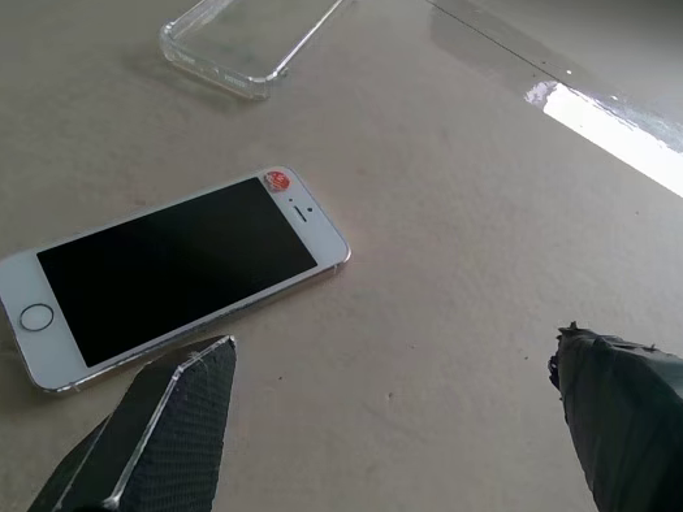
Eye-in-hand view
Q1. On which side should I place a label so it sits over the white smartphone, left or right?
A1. Left.

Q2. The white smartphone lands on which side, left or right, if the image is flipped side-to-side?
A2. Right.

